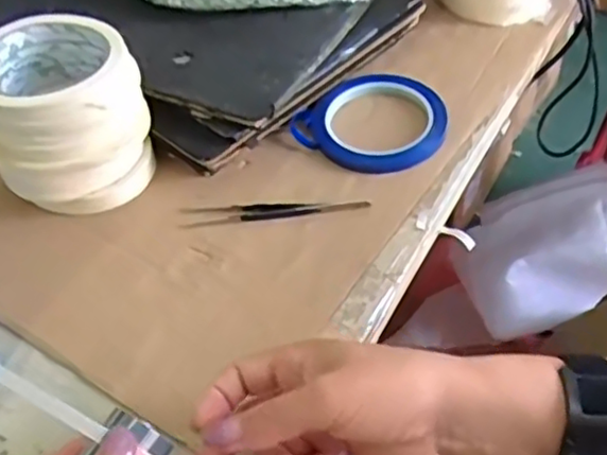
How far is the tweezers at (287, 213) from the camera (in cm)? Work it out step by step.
Edge pixels: (191, 214), (370, 201)
Real size across the line of sight ~ 12.6 cm
Apparent size = sqrt((370 - 191)**2 + (214 - 201)**2) = 179 px
Focal length ~ 690 px
Distance from the camera = focal length * real size / apparent size = 690 * 12.6 / 179 = 48.6 cm
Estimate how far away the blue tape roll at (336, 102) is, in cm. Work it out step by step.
Edge pixels: (290, 124), (447, 124)
Real size across the line of sight ~ 12.1 cm
Apparent size = 447 - 290 = 157 px
Distance from the camera = focal length * real size / apparent size = 690 * 12.1 / 157 = 53.2 cm
